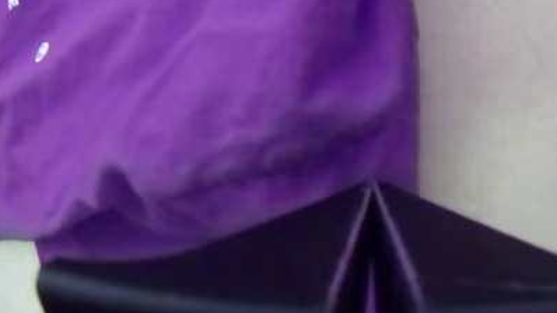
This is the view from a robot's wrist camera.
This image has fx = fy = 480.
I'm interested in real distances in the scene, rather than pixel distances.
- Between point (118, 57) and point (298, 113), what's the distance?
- About 71 mm.
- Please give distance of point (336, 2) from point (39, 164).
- About 148 mm.
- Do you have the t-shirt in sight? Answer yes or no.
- Yes.
